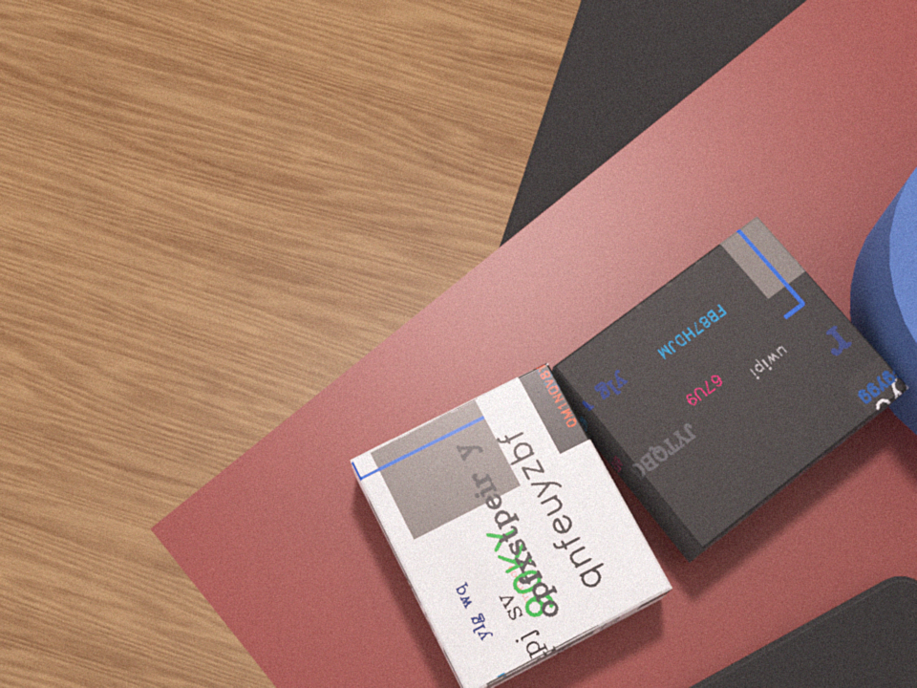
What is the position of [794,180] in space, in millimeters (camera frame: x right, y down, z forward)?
(120, -58, 506)

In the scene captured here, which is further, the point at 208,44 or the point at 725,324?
the point at 208,44

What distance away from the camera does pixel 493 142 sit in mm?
1431

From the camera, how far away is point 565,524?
44.3 cm

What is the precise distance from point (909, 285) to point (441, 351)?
15.5cm

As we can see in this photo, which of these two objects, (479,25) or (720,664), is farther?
(479,25)

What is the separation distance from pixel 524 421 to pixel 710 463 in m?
0.060

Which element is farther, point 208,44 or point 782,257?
point 208,44

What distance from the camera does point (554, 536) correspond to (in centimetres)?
44.1

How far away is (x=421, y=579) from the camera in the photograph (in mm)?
438

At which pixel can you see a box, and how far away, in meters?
(725,387), 0.455 meters

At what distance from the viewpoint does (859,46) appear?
522mm

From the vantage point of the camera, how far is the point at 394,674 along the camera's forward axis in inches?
17.90

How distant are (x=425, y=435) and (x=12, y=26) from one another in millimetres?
1174

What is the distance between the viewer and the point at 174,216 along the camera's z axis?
1408 mm

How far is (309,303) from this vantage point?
138.0 cm

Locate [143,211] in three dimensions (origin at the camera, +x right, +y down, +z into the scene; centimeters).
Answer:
(-31.3, -13.2, 141.0)

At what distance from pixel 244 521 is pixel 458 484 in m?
0.076
